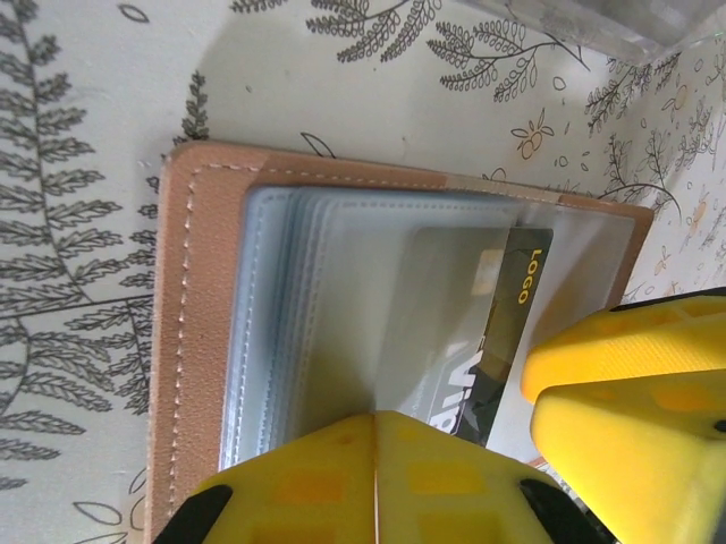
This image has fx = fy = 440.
How far into the scene is the spot at pixel (x=180, y=253), counting from the camera?
Answer: 64 millimeters or so.
What's the distance from my viewpoint to the card holder @ (x=199, y=340)?
Answer: It's roughly 71 millimeters from the lens.
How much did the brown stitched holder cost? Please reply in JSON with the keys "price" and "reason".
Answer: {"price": null, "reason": "The photo can't tell what it cost; no price is visible."}
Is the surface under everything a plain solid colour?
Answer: No, it is printed with leafy sprigs and small plant drawings.
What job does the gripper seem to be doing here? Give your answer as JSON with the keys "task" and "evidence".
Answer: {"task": "apparently handling a card in a holder, either putting it in or taking it out", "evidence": "the yellow fingers are right over an open holder with clear sleeves and a card in it"}
How far back from the lens is the credit card @ (x=504, y=329)?
Answer: About 117 millimeters.
